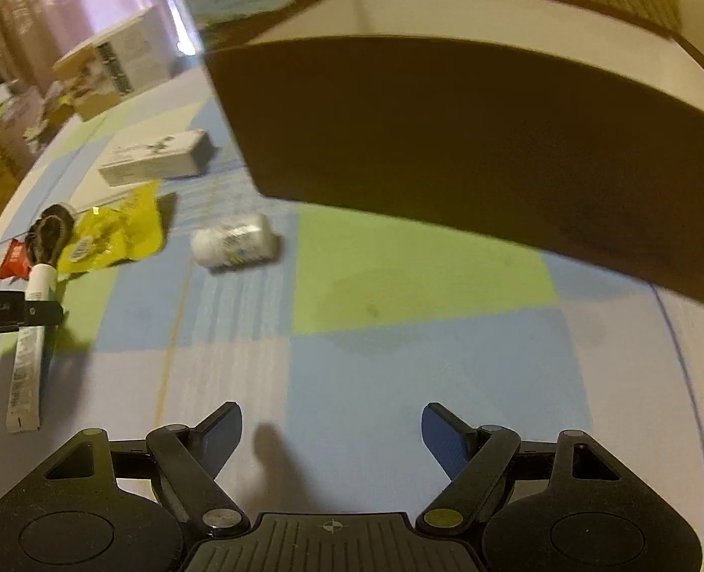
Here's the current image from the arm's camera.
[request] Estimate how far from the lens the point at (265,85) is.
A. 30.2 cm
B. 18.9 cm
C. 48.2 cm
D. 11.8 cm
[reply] B.
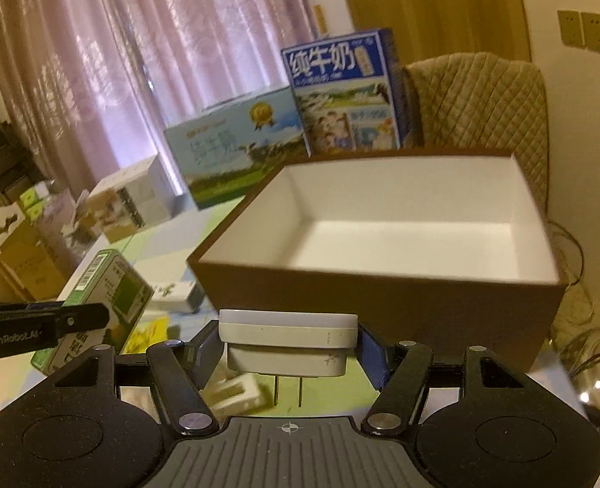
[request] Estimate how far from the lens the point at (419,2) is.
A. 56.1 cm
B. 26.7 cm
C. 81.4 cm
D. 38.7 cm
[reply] A.
